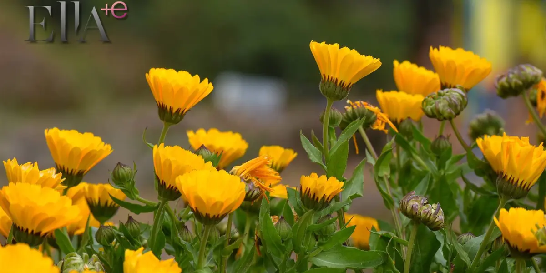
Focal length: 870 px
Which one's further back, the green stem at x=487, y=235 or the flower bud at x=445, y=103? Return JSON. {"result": "flower bud"}
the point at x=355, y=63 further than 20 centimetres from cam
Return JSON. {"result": true}
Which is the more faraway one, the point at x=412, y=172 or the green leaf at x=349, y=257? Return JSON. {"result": "point at x=412, y=172"}
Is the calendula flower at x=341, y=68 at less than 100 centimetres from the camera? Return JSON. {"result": true}
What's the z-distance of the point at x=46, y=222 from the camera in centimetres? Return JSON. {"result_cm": 45.8}
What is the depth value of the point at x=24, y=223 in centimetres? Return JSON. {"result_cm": 46.1}
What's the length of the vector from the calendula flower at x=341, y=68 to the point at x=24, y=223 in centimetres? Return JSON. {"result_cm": 20.8}
